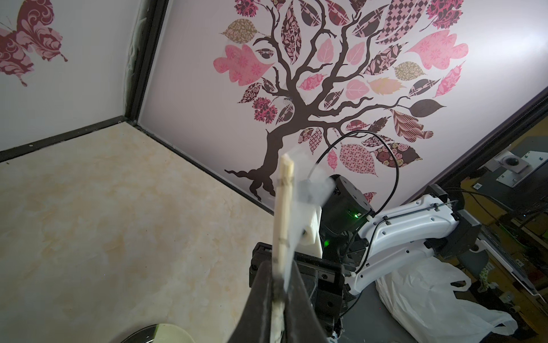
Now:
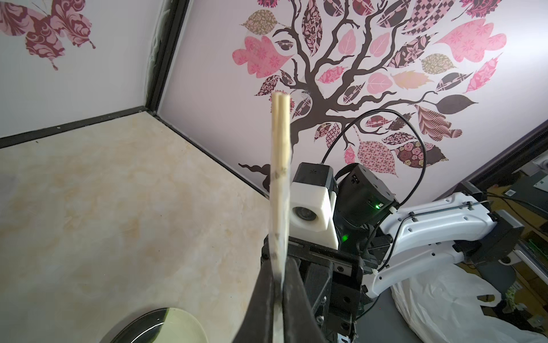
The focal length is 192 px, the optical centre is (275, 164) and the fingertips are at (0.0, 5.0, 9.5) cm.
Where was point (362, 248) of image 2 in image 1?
[342, 253]
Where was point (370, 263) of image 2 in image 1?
[349, 267]
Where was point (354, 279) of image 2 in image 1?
[337, 285]
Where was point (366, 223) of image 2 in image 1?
[346, 231]
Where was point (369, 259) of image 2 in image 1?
[348, 263]
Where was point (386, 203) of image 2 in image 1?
[363, 212]
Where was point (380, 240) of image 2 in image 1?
[358, 245]
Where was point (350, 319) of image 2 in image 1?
[333, 322]
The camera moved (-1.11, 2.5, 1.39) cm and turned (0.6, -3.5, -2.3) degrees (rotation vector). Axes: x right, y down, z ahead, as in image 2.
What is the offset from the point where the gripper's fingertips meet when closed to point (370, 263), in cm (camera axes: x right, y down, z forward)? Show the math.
In image 1: (349, 267)
Lens distortion: small
Without the rotation = (349, 267) rotated by (-0.6, 3.5, 2.3) degrees = (359, 275)
Parallax in y = 275 − 263 = 12 px
Pixels from centre = 275 − 164 = 111 px
Depth = (focal length × move down − pixels from centre × move ahead) / parallax = (192 × 2.5 − 111 × 1.39) / 12 = (480 − 154.29) / 12 = 325.71 / 12 = 27.1 cm
Right of the camera ≈ 13.5 cm
Down from the camera ≈ 13.2 cm
Offset = (right, down, depth) − fingertips = (13.5, 13.2, 27.1) − (0.0, 5.0, 9.5) = (13.5, 8.2, 17.6) cm
Between the fingers? no
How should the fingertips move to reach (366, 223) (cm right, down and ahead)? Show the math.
In image 1: (346, 231)
Lens distortion: small, but non-square pixels can throw off triangulation
Depth ≈ 24.6 cm
Right of the camera ≈ 11.6 cm
Down from the camera ≈ 7.1 cm
Offset = (right, down, depth) − fingertips = (11.6, 7.1, 24.6) − (0.0, 5.0, 9.5) = (11.6, 2.1, 15.1) cm
Between the fingers? no
